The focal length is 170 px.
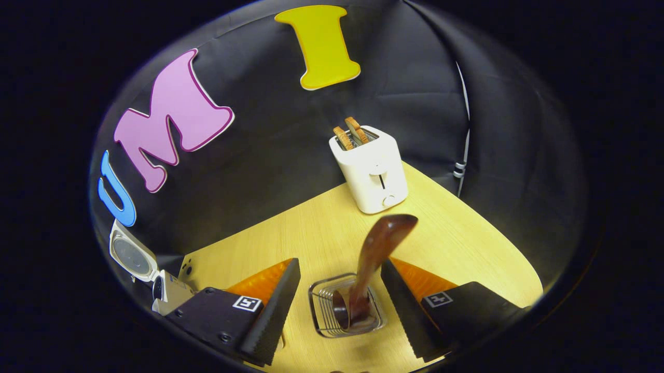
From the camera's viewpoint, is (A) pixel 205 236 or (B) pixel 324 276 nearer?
(B) pixel 324 276

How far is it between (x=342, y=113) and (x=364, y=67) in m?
0.161

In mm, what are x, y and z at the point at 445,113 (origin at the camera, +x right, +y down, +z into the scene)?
(330, -257, 355)

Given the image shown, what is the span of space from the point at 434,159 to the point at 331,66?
447mm

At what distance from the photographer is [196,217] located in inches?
15.81

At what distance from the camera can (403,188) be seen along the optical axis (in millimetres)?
330

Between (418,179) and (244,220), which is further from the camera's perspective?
(244,220)

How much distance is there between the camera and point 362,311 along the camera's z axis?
5.23 inches

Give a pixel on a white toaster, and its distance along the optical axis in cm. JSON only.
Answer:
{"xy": [373, 171], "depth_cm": 28.9}

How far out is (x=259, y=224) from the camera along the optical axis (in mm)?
524

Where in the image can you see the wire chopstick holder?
[322,311]

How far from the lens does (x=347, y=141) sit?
0.332m

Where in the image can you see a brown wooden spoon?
(381,248)

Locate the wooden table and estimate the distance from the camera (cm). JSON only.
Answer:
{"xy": [456, 243], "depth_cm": 22.2}

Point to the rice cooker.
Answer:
[168,292]

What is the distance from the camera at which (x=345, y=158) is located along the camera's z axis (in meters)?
0.294

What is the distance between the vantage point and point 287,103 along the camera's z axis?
1.033 feet

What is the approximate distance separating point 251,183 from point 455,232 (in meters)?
0.498

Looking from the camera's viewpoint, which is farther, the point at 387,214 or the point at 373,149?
the point at 387,214

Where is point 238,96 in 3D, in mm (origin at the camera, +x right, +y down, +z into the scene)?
(-195, -221, 249)

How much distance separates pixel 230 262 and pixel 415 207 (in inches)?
22.25

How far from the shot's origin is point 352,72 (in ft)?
1.016
